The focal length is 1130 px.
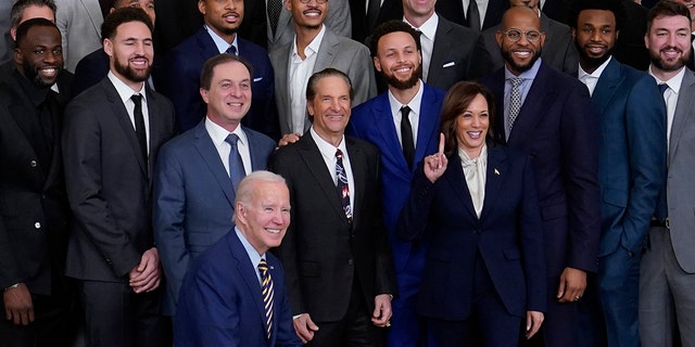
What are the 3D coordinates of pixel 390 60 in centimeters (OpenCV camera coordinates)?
(23, -60, 595)

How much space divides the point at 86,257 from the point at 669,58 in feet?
10.5

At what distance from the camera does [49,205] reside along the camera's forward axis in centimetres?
570

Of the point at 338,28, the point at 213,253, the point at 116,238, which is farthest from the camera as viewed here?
the point at 338,28

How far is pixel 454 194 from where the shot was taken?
17.8ft

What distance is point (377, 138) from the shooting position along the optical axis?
19.4 feet

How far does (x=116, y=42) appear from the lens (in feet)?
18.8

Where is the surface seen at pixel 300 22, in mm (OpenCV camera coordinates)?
(-265, -850, 6355)

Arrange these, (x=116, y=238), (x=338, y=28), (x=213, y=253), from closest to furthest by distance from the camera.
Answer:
(x=213, y=253), (x=116, y=238), (x=338, y=28)

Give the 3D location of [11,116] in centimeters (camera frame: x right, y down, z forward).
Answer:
(-167, -28, 564)

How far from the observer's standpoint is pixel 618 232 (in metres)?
5.92

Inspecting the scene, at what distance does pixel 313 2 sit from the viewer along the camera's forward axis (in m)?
6.34

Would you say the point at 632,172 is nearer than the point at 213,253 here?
No

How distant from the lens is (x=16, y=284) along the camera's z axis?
220 inches

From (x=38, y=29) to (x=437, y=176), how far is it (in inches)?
86.1

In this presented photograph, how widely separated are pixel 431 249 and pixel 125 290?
4.99 feet

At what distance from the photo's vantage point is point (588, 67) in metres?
6.20

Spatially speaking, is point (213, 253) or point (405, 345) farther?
point (405, 345)

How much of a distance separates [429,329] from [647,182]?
1.37 meters

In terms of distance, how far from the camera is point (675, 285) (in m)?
5.95

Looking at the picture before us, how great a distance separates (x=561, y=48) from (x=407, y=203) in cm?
164

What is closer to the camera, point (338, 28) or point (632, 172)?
point (632, 172)

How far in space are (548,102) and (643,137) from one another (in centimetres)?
58
